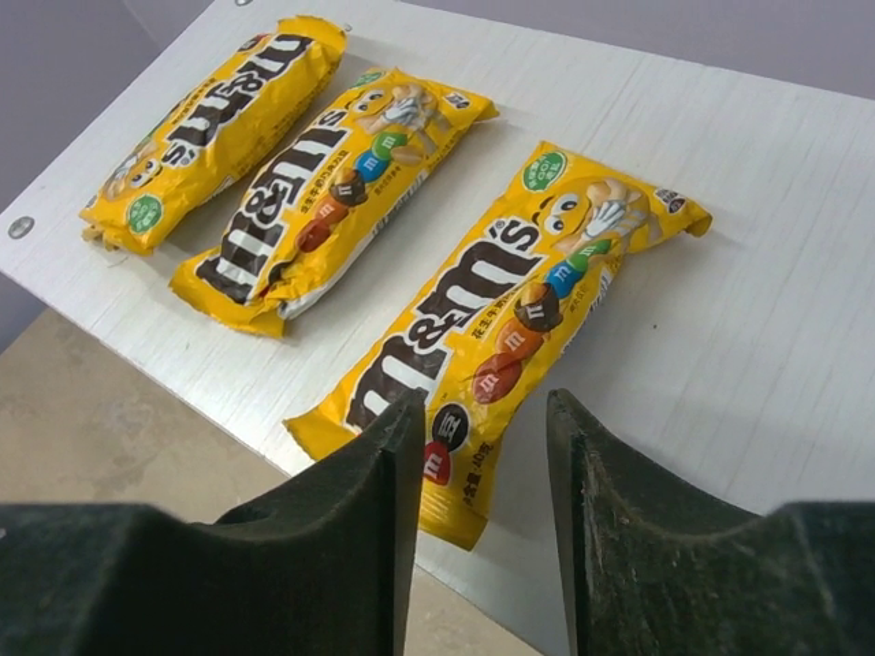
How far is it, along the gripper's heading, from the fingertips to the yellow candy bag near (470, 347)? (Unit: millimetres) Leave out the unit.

14

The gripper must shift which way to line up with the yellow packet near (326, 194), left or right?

left

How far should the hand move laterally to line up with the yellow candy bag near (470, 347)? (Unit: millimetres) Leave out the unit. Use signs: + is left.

+4

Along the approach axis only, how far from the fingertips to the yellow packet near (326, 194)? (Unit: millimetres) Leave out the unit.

76

